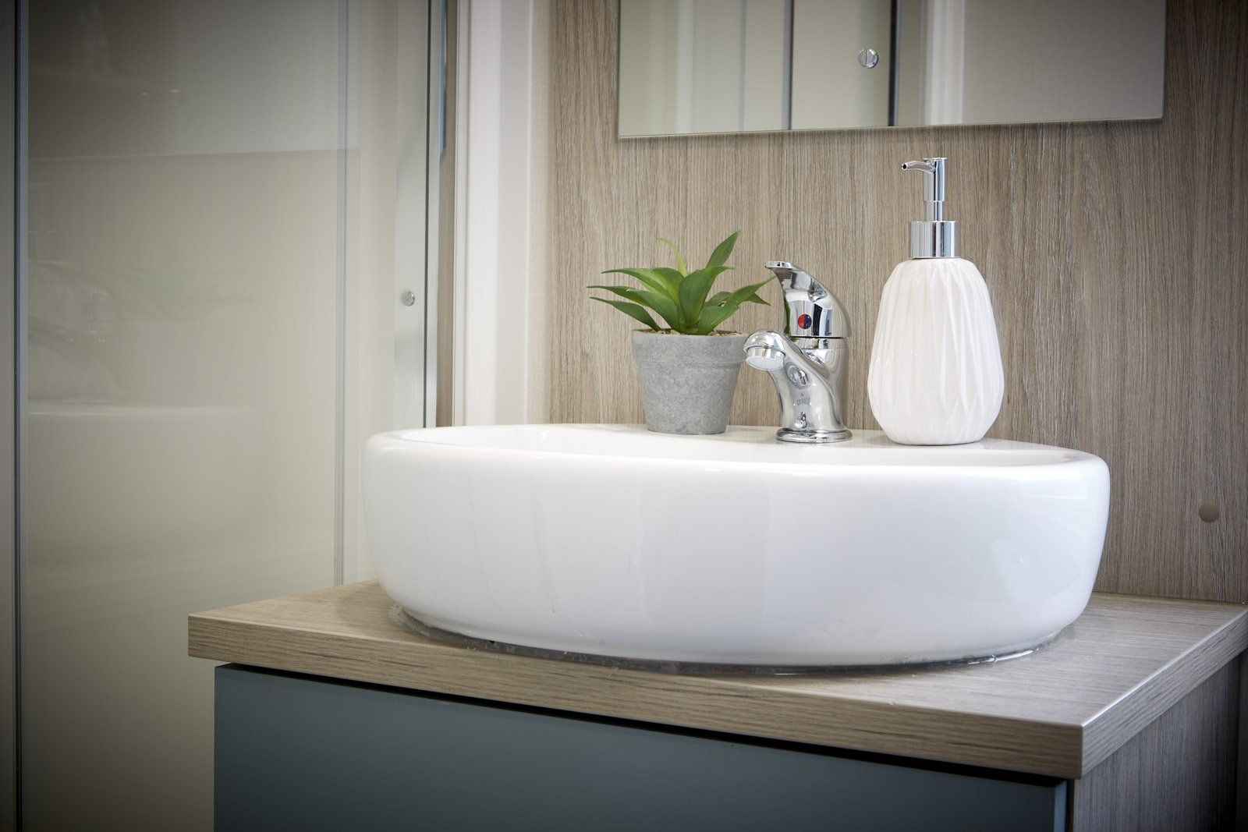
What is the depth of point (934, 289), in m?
0.90
